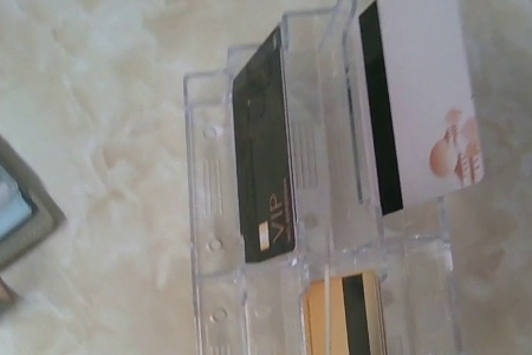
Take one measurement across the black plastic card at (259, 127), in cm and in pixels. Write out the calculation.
True size ~ 9.0 cm
Edges: (254, 53), (270, 258)
Size in pixels = sqrt((270 - 254)**2 + (258 - 53)**2) = 206 px
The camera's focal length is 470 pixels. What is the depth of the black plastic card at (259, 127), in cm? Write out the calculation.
Distance from the camera = focal length * true size / size in pixels = 470 * 9.0 / 206 = 20.5 cm
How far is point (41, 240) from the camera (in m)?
0.24
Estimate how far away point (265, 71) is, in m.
0.20
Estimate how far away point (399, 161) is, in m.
0.17
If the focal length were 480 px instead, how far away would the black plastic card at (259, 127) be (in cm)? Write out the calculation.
Distance from the camera = focal length * true size / size in pixels = 480 * 9.0 / 206 = 21.0 cm
